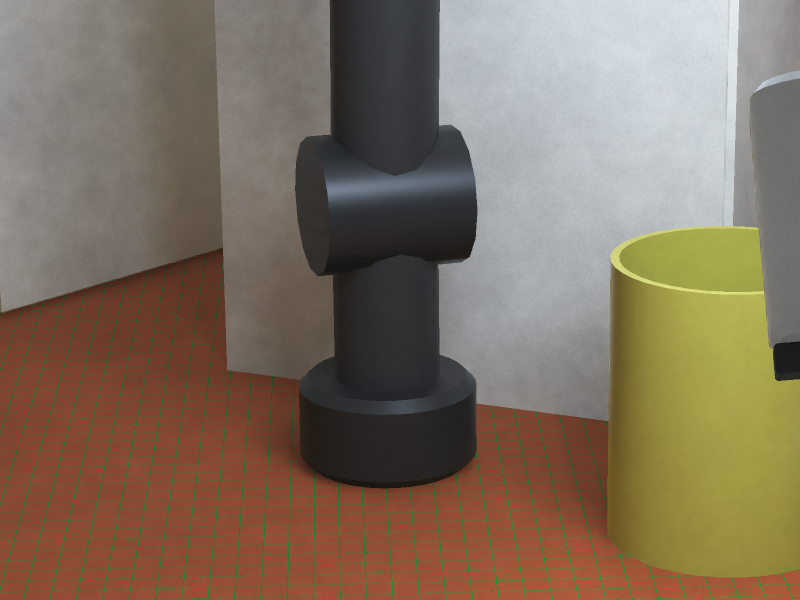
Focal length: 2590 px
nearer the camera? the spot at pixel [174, 44] or the spot at pixel [543, 300]
Answer:
spot at pixel [543, 300]
How far is the spot at pixel [297, 32] from where the picture was taken (mm)?
Answer:
1048
Please verify whether the lens is less than 700 mm from the spot at pixel [327, 313]. Write 1 for yes and 0 for no.
Answer:
0
Estimate the camera's range to the spot at pixel [595, 371]. Measure in mm.
Answer:
1038
Depth reading at the spot at pixel [648, 15] (mm)?
Answer:
986
